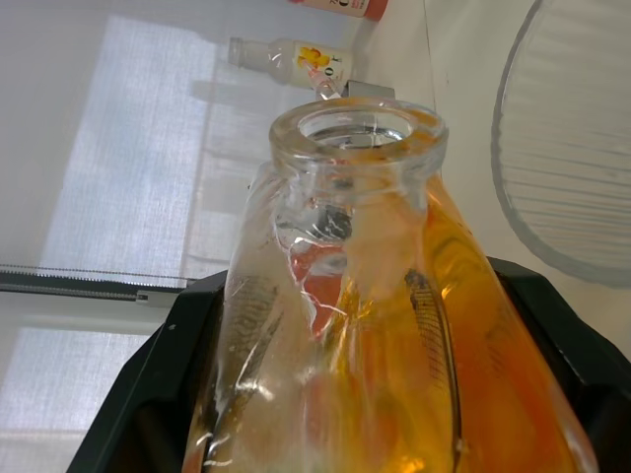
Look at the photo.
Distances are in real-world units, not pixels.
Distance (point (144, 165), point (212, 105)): 6.8 inches.
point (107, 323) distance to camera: 26.4 inches.
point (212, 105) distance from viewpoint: 29.7 inches.
